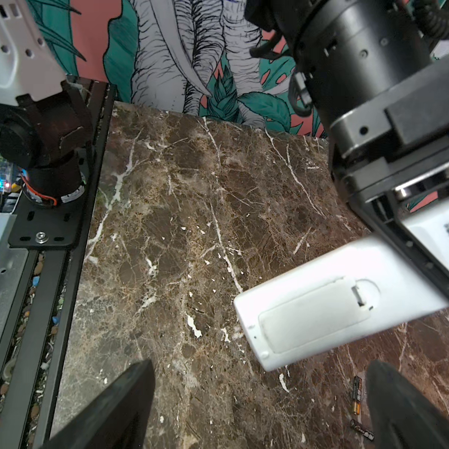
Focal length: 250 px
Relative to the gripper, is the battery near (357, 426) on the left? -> nope
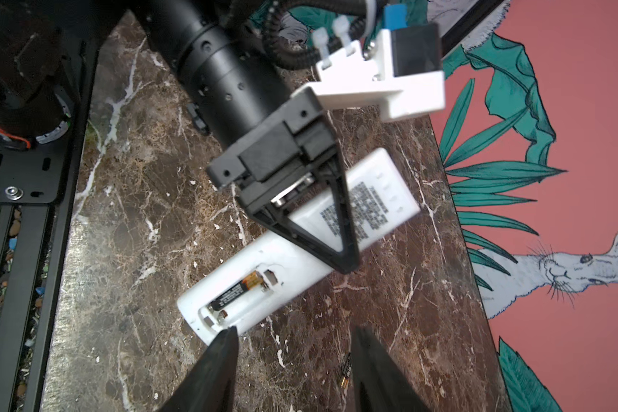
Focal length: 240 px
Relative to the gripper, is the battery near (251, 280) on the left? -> yep
